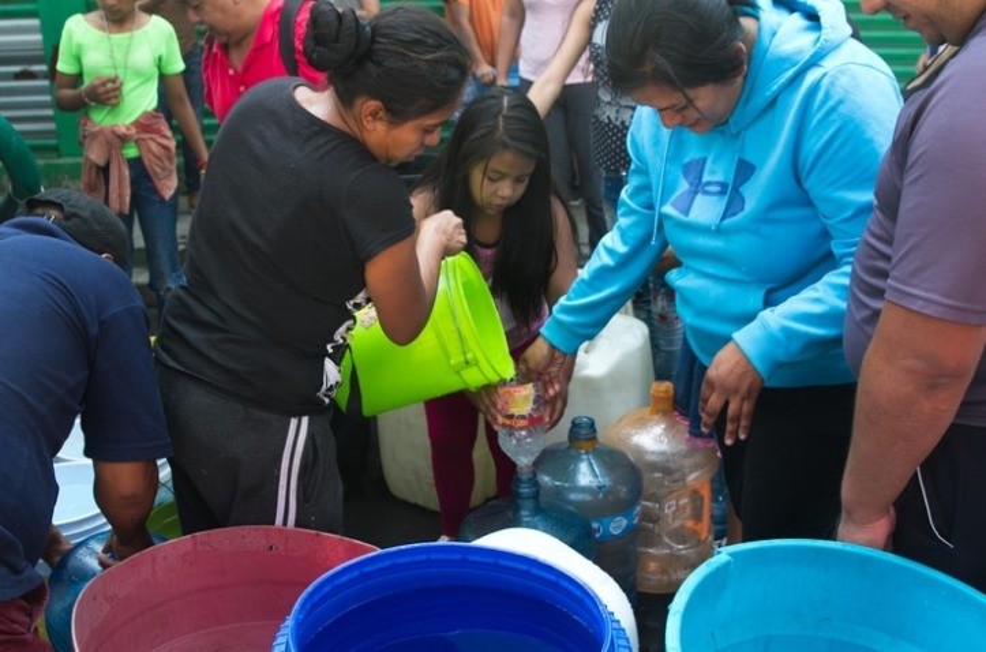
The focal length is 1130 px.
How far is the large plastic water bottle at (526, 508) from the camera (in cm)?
296.7
